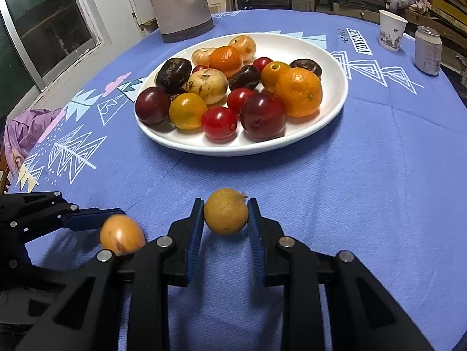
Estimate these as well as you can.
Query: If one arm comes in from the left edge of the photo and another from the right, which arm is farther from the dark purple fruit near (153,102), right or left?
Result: right
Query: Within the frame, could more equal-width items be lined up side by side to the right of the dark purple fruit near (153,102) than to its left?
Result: yes
